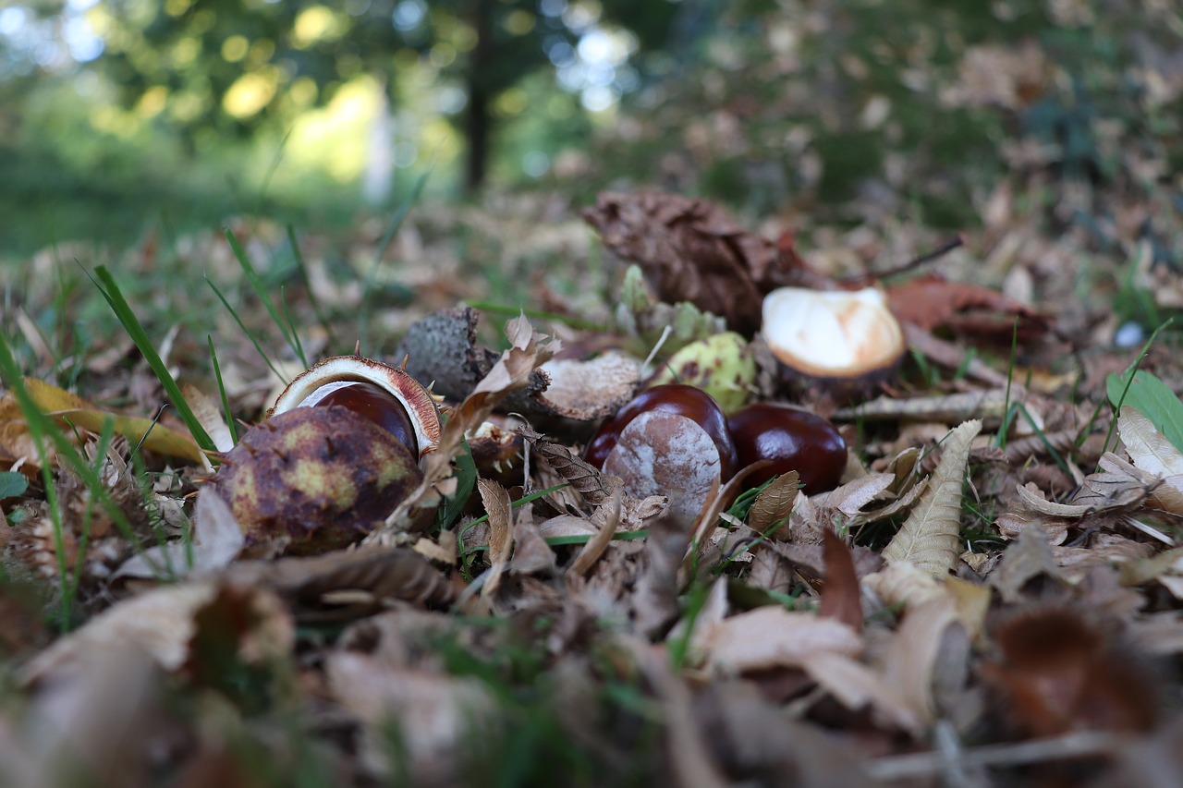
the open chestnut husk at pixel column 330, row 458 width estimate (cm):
4.8
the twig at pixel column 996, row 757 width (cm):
0.3
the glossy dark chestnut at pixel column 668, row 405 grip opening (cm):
3.3
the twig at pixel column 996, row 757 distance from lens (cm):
15.3
